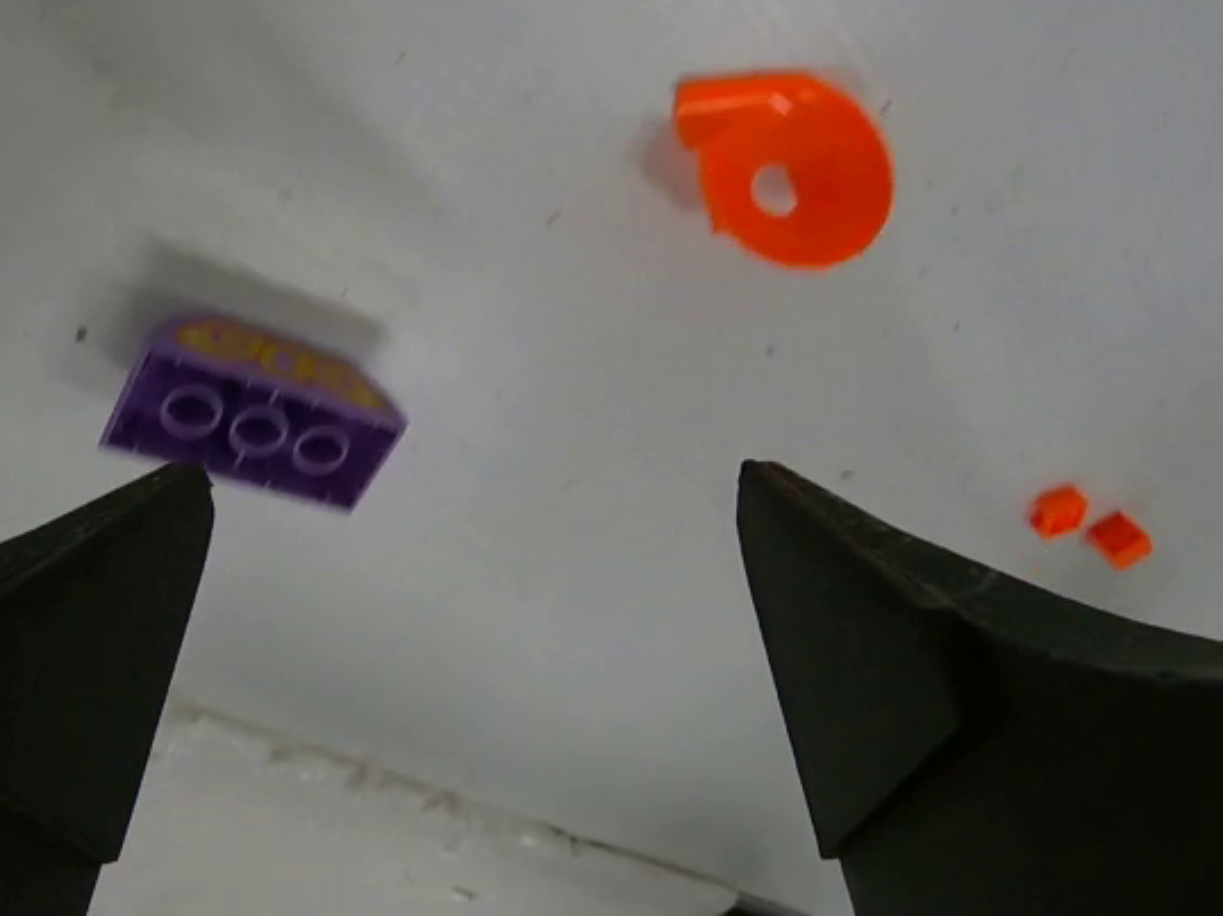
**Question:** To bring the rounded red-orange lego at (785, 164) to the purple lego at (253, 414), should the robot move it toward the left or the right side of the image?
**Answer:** left

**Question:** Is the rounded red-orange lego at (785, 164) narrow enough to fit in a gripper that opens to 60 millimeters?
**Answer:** Yes

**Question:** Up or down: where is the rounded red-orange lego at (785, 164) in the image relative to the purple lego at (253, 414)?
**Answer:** up

